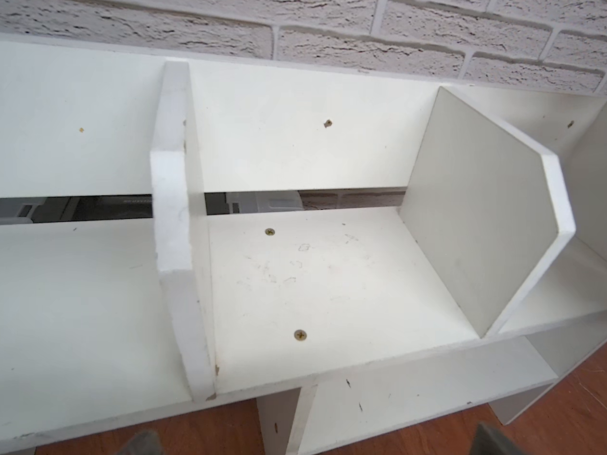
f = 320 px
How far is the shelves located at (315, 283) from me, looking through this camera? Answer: Roughly 23.2 centimetres from the viewpoint.
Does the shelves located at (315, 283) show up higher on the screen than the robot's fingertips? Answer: Yes.
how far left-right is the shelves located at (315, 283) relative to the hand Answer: About 0.5 centimetres to the left.
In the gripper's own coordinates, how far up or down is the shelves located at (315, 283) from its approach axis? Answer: Move 3.7 centimetres down.
